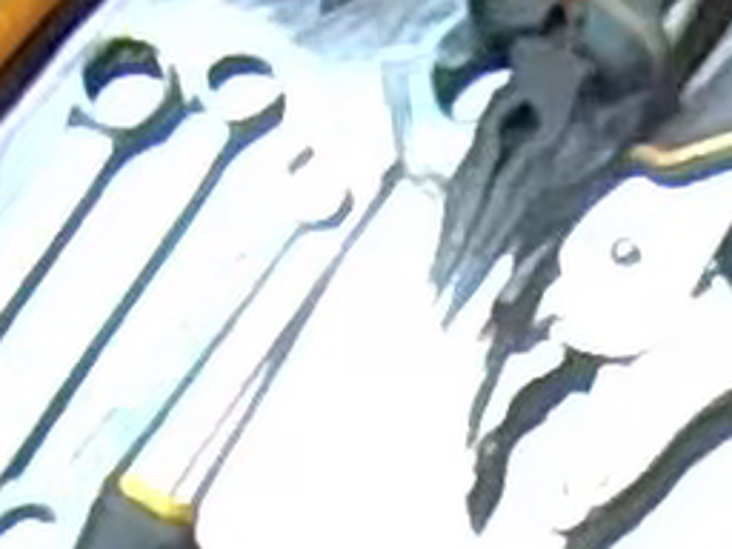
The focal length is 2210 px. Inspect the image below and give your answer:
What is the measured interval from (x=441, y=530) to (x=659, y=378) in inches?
2.40

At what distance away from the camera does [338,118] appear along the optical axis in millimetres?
548

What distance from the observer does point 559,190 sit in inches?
20.29

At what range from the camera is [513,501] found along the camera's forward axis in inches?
19.85

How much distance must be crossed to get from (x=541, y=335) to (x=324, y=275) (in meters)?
0.059

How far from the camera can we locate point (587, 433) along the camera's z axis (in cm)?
50.4

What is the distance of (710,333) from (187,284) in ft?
0.416

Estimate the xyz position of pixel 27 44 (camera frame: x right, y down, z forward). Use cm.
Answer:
(-8.3, -5.7, 56.1)

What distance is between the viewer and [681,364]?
0.500 meters

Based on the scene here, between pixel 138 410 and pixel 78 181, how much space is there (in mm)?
62

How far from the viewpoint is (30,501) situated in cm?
51.8

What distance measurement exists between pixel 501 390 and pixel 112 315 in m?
0.097

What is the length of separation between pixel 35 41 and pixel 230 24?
0.158ft

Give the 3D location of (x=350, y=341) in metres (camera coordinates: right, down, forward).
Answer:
(-0.004, 0.016, 0.527)

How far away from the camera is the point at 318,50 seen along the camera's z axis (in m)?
0.555

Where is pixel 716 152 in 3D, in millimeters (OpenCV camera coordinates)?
(81, -28, 511)

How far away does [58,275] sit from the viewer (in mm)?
540

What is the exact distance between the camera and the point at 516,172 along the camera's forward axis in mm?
491
